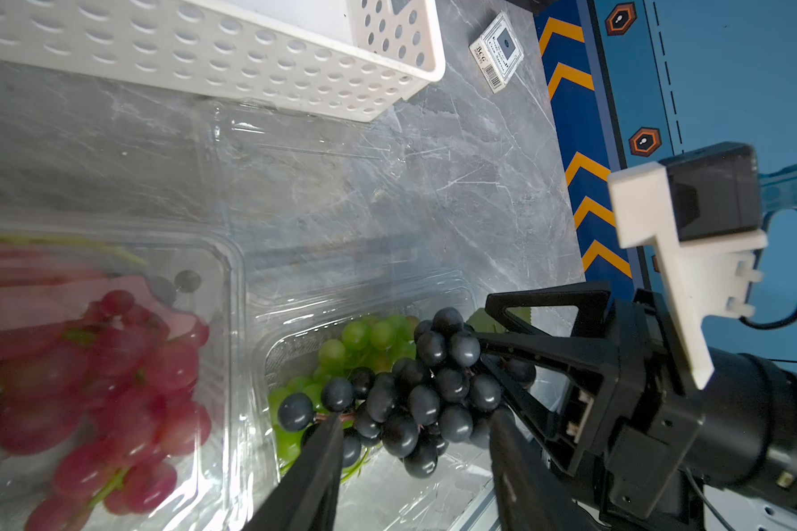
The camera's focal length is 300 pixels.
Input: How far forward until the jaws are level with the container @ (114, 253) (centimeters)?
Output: Around 7.5 centimeters
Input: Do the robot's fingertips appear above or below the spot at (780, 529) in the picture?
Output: Above
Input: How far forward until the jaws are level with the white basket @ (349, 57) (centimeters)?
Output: Around 13.3 centimeters
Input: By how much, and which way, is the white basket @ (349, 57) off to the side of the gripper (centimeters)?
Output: Left: 3.8 centimeters
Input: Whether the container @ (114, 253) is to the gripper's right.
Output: Nope
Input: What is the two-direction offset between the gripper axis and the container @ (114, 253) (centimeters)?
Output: Left: 15.4 centimeters, up: 2.2 centimeters
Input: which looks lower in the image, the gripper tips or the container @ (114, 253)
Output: The gripper tips
